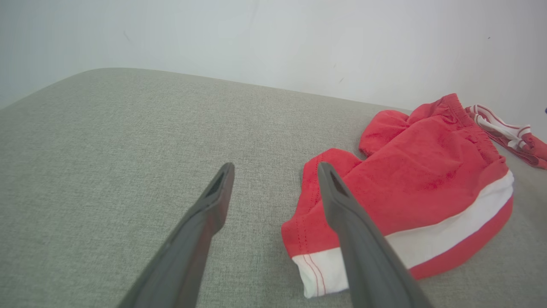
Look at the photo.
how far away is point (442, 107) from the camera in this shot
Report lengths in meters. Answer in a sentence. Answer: The range from the camera to point (442, 107) is 0.33 meters.
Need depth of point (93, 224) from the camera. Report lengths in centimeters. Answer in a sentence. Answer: In this image, the depth of point (93, 224) is roughly 16 centimeters.
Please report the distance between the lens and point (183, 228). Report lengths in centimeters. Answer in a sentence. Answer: From where the picture was taken, point (183, 228) is about 7 centimeters away.
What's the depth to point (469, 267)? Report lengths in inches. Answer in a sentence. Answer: The distance between the lens and point (469, 267) is 7 inches.
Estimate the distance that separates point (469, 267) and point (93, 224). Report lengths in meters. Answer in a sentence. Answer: In the real scene, point (469, 267) and point (93, 224) are separated by 0.34 meters, point to point.
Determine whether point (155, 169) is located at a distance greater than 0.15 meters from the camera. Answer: Yes.
